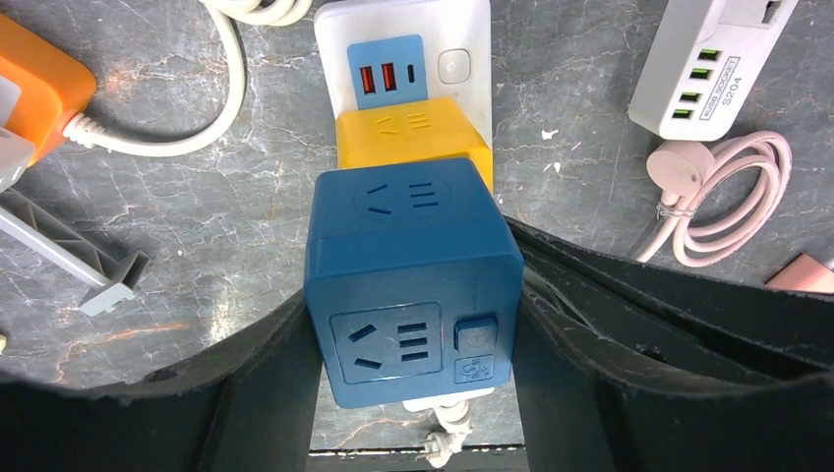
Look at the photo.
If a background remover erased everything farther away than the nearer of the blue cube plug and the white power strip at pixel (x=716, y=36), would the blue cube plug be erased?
no

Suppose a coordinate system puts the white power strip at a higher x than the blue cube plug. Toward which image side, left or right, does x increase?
right

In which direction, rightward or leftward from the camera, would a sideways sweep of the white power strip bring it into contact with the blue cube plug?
leftward

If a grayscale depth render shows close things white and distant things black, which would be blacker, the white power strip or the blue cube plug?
the white power strip

